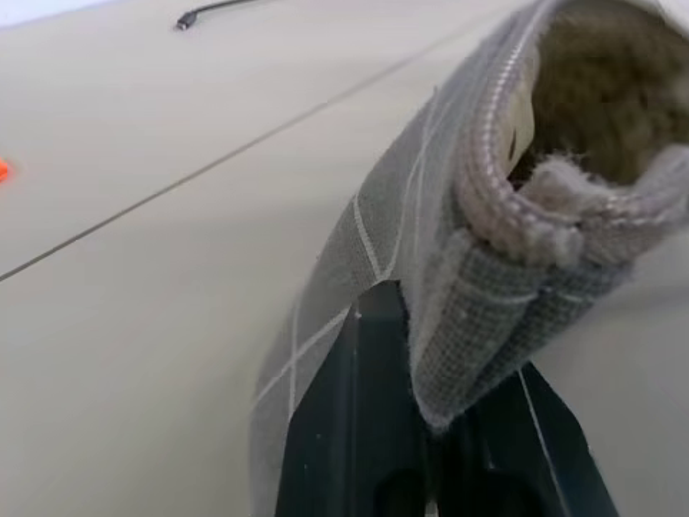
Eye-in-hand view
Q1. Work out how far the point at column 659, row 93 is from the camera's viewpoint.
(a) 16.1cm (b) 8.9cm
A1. b

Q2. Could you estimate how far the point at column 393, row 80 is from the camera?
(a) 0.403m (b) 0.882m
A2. a

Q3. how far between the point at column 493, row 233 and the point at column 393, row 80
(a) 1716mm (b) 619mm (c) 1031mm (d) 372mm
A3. d

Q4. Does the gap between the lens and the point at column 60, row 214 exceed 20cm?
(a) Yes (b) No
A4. a

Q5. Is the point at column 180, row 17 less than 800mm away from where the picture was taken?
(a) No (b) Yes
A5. b

